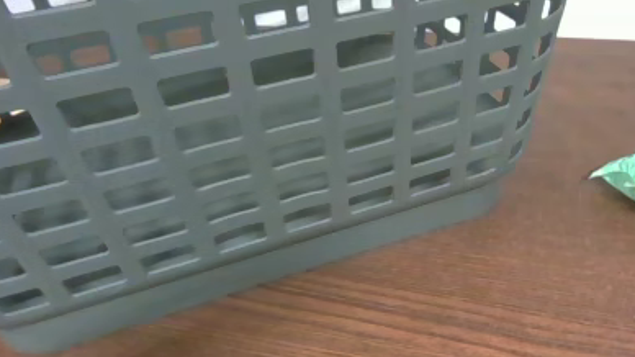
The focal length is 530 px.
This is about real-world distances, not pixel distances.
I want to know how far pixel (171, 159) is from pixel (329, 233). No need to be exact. 10 cm
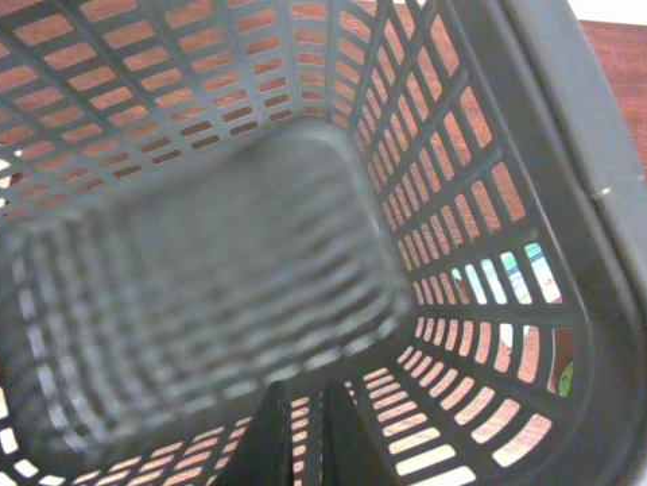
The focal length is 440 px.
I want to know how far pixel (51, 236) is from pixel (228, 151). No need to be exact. 18 cm
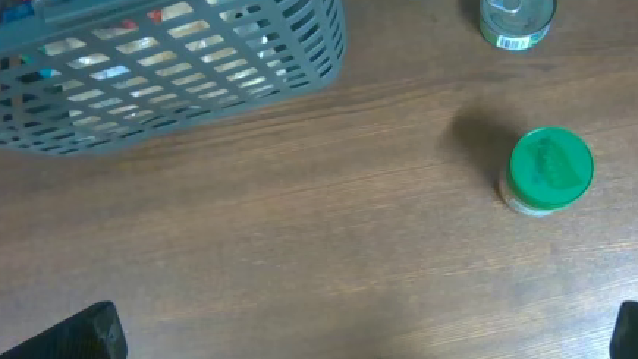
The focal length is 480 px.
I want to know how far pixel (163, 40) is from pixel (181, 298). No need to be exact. 29 cm
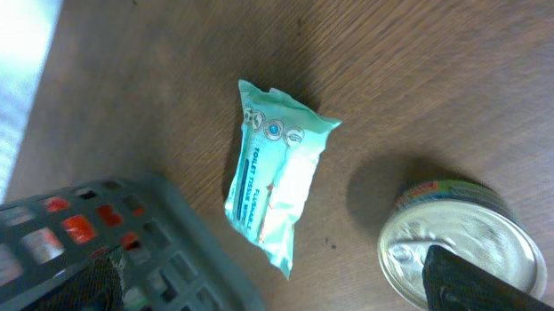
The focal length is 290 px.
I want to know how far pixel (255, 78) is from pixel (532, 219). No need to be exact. 19 cm
